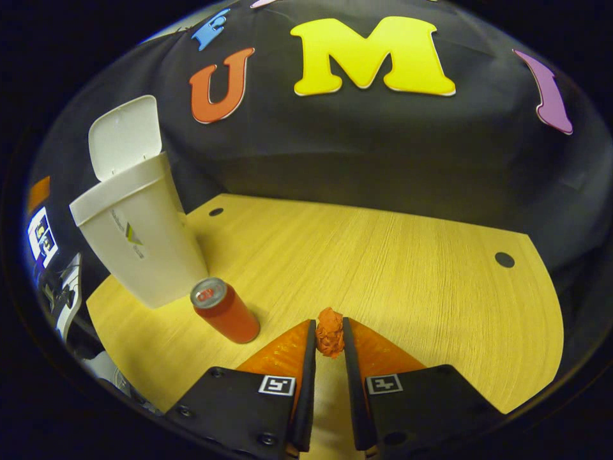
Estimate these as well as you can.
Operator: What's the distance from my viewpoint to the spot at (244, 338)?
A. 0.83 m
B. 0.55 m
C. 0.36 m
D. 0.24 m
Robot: D
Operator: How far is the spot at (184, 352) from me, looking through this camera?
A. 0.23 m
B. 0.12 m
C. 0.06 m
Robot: A
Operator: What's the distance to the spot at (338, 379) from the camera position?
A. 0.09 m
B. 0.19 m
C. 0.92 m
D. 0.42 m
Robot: B
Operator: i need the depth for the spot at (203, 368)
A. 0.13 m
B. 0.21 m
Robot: B
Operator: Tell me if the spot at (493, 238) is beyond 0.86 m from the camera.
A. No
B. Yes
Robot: A
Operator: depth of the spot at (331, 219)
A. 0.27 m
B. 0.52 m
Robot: B
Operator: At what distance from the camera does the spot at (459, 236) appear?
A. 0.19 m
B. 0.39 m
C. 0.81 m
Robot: B
